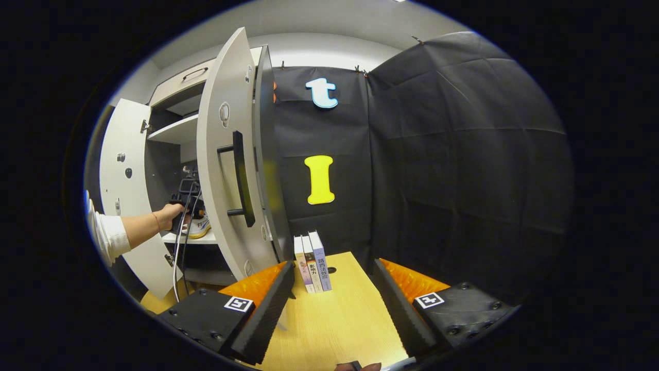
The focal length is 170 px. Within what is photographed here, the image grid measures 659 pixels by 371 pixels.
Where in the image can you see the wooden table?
[340,319]

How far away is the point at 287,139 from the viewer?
2.971 ft

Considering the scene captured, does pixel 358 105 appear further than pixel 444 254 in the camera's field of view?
Yes

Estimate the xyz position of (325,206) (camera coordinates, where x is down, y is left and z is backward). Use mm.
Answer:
(124, 36, -1030)

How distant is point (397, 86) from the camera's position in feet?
2.402

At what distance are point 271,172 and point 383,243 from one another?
91.7cm

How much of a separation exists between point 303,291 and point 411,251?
65.0cm

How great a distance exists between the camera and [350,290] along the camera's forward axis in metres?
0.547

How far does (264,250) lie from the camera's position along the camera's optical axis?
35.1 centimetres

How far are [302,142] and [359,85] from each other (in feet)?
2.257

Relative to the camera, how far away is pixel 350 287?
1.874 feet

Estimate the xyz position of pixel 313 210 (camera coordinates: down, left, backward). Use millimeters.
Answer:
(148, 106, -1012)

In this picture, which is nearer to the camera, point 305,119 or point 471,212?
point 471,212

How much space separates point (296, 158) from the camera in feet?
3.083

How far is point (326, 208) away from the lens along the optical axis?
1.035 m

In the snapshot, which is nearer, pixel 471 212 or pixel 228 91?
pixel 228 91

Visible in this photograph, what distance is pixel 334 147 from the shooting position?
0.997 metres

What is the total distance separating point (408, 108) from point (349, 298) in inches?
40.79
